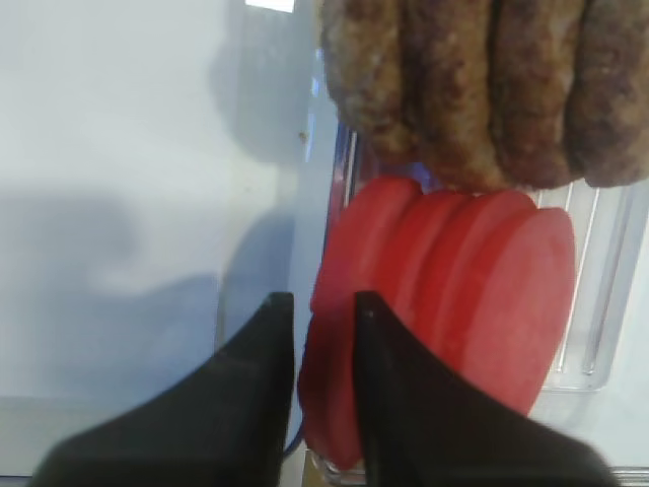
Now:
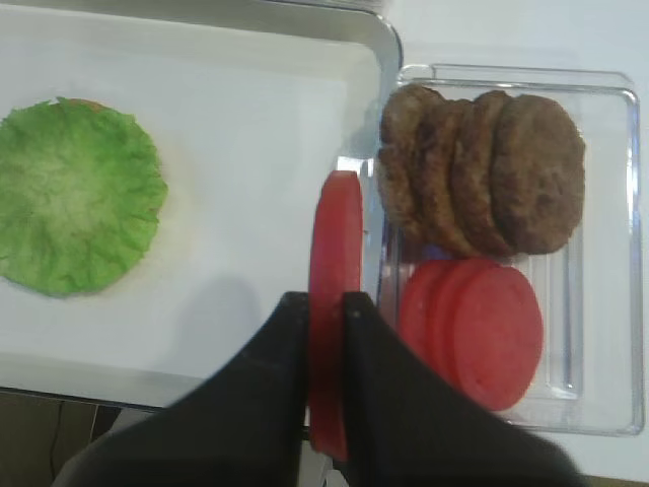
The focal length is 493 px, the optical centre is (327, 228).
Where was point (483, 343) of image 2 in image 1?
[495, 353]
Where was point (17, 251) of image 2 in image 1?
out of view
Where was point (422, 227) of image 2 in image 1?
[412, 139]
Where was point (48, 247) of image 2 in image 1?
out of view
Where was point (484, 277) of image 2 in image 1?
[514, 235]
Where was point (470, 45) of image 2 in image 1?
out of view
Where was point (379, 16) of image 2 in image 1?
out of view
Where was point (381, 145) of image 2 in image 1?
out of view
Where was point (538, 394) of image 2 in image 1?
[545, 384]
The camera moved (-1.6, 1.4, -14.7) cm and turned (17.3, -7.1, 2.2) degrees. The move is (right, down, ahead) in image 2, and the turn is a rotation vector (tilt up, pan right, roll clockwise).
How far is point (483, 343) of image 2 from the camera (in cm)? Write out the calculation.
Match in image 1: (495, 353)
Lens distortion: small
With the camera's turn undone = (495, 353) rotated by (-17.3, 7.1, -2.2) degrees = (606, 534)
Shift in y = 534 - 343 = 191 px
Pixels from centre = 534 - 228 = 306 px
Depth = (focal length * move down - pixels from centre * move ahead) / shift = (493 * 1.4 - 306 * (-14.7)) / 191 = (690.2 - (-4498.2)) / 191 = 5188.4 / 191 = 27.2 cm
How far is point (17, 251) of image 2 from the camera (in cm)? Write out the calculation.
Match in image 1: out of view, so can't triangulate
Depth ~ 29.6 cm
